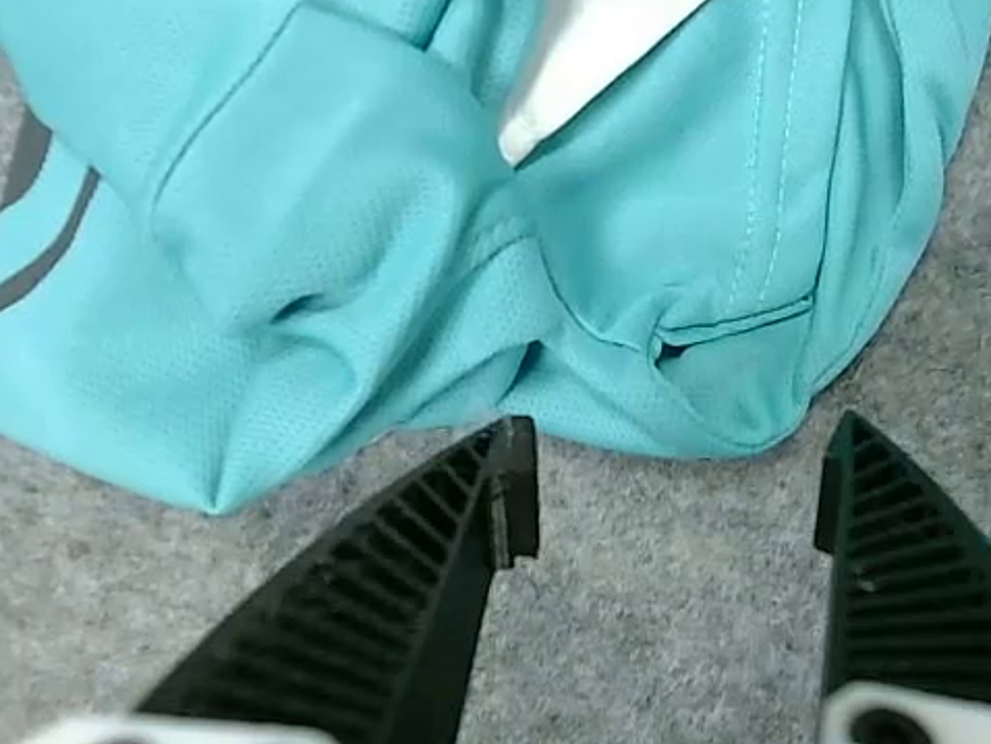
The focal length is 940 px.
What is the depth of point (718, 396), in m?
0.185
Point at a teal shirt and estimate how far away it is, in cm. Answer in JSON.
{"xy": [455, 220], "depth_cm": 14.9}
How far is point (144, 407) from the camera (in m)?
0.160
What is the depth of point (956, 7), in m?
0.181
